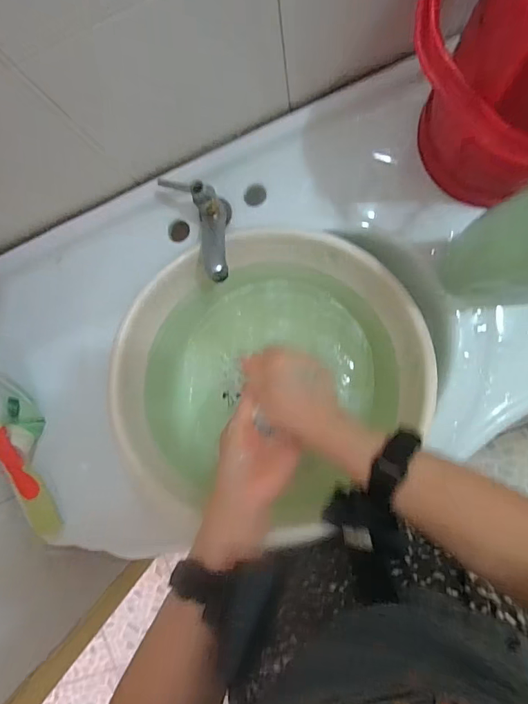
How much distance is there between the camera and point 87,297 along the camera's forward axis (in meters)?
0.534

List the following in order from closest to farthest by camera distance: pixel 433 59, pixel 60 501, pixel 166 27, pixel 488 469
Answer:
pixel 433 59 → pixel 166 27 → pixel 60 501 → pixel 488 469

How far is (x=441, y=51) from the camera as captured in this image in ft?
0.943

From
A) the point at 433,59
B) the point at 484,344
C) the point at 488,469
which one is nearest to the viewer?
the point at 433,59

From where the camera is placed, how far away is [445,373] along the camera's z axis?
0.479m

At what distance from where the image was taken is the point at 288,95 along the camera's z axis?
0.471 m

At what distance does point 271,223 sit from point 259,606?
400 mm

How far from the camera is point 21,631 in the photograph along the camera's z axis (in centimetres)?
50.0

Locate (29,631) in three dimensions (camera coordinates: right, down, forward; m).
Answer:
(-0.290, 0.345, 0.511)

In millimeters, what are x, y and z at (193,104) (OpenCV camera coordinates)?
(-76, -265, 442)

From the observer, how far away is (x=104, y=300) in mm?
536

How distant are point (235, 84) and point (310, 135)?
0.326ft

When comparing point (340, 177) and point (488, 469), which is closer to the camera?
point (340, 177)

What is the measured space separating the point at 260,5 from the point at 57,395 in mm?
498

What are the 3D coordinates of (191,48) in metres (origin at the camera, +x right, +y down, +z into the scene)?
(-0.072, -0.301, 0.411)

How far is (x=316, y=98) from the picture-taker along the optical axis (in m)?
0.479

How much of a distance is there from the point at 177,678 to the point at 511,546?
0.242 meters

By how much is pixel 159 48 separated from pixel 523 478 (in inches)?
53.70

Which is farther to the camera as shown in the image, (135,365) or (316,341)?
(316,341)

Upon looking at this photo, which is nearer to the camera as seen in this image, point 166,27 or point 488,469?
point 166,27

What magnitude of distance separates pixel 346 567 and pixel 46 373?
42.8 centimetres

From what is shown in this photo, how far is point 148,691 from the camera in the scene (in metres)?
0.283

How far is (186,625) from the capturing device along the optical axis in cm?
30.2
